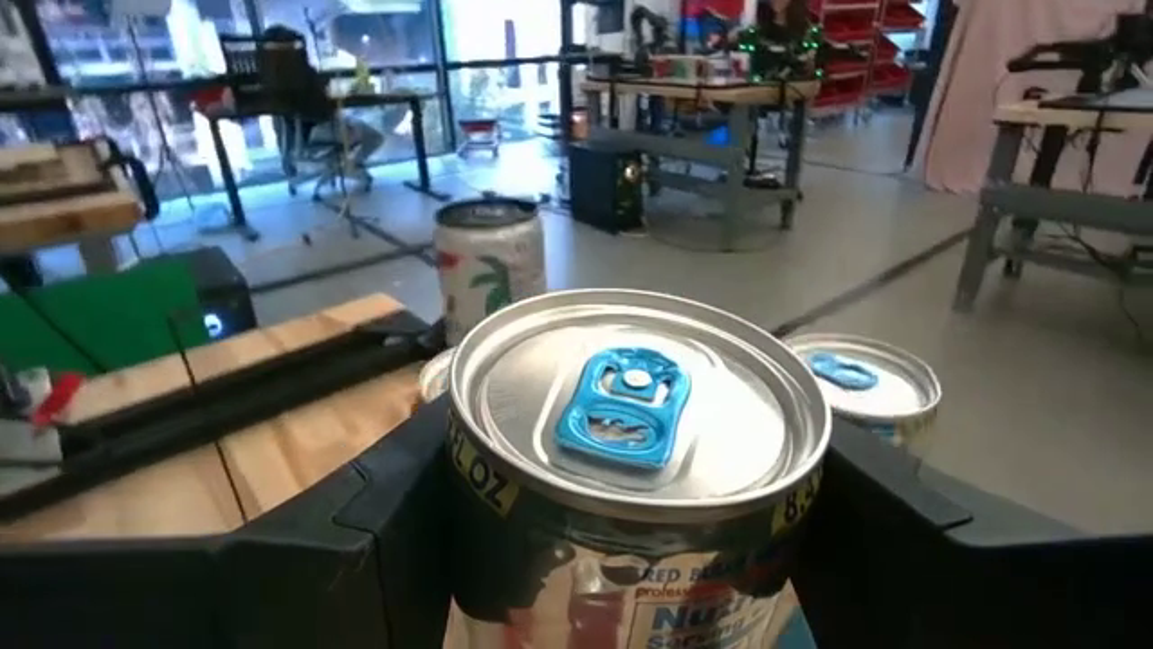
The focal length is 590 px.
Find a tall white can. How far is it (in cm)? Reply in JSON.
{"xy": [490, 235], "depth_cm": 28.4}
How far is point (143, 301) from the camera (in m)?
1.237
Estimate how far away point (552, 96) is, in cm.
519.0
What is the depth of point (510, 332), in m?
0.089
